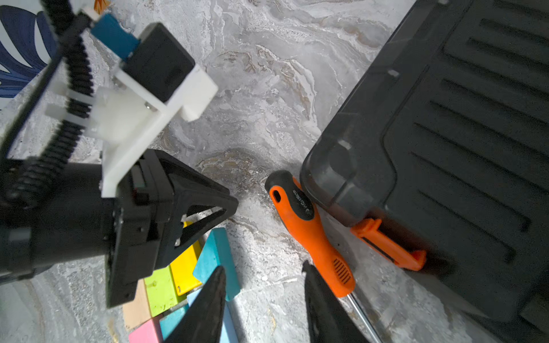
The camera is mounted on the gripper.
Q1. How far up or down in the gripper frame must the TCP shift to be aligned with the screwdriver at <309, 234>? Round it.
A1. Down by 1 inch.

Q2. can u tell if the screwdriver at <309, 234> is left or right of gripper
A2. Right.

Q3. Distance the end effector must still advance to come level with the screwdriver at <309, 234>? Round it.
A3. 2 inches.

